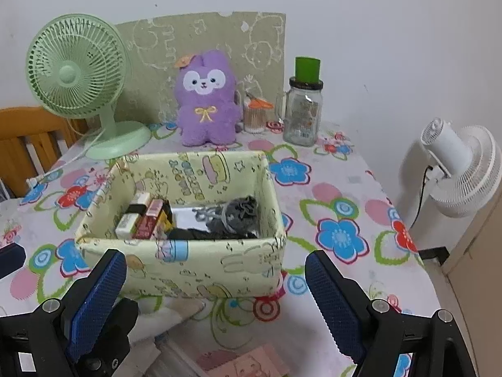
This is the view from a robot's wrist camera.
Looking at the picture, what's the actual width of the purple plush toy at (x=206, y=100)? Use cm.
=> around 12.4 cm
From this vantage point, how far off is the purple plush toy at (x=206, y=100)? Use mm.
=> around 507 mm
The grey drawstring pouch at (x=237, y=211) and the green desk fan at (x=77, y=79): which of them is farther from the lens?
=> the green desk fan
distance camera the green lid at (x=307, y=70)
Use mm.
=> around 439 mm
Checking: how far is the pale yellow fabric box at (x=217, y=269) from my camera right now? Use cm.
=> around 21.7 cm
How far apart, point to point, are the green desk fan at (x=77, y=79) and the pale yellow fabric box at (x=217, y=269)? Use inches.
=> around 15.7 in
